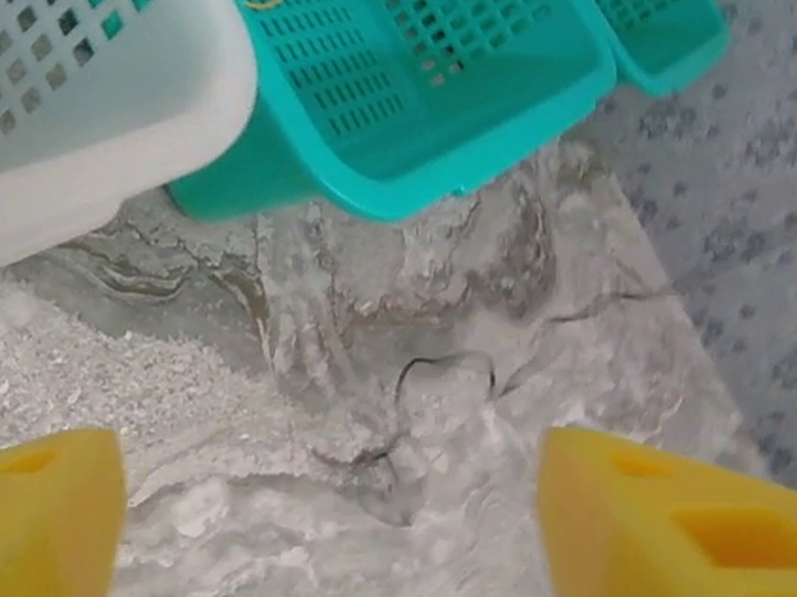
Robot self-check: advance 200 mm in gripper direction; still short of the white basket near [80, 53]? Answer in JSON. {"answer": false}
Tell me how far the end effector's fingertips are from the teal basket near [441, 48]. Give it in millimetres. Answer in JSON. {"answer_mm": 360}
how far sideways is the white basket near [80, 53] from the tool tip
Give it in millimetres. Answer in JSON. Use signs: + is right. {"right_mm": -75}
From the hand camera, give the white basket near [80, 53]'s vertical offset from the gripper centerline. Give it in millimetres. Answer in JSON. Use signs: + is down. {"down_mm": -13}
